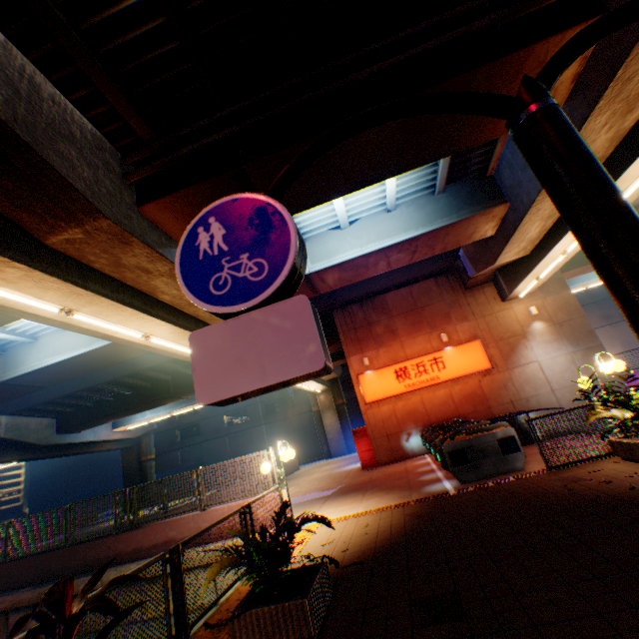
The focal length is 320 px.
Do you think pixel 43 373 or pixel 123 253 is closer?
pixel 123 253

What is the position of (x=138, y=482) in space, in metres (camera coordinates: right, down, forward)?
(-18.75, 16.89, 33.06)

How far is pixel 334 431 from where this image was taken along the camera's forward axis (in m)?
30.1

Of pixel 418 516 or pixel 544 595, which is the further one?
pixel 418 516

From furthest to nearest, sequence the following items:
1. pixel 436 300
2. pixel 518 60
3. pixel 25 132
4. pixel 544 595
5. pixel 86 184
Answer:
pixel 436 300 > pixel 518 60 > pixel 86 184 > pixel 25 132 > pixel 544 595

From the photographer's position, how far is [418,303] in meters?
18.2

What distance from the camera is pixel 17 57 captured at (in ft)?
16.7

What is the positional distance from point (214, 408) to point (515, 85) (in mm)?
46758

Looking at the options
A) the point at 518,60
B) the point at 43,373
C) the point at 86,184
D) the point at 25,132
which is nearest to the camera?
the point at 25,132

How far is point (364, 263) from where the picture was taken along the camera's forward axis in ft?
39.6

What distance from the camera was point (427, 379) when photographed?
16766 mm

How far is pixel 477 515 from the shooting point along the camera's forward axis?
20.0 ft

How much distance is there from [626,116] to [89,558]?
18903mm

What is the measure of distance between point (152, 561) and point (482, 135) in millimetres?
10454

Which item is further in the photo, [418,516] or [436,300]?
[436,300]

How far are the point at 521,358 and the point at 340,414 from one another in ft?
59.6

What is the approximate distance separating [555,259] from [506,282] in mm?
3240

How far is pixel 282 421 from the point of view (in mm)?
44844

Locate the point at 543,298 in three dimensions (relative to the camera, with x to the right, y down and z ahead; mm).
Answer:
(11773, -1127, 16781)

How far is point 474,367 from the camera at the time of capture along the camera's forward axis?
1642 cm

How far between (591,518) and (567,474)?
105 inches

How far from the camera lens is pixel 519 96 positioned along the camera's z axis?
1243 millimetres

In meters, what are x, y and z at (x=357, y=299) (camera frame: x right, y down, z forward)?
(2.42, -1.29, 20.14)
